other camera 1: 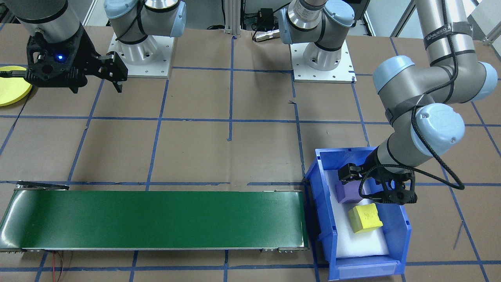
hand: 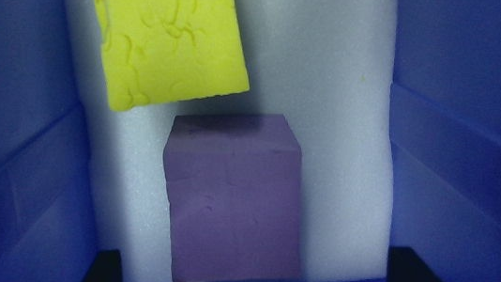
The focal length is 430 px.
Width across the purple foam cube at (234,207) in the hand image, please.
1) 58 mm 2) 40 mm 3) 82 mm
1
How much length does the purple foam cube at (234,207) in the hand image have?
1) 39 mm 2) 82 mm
2
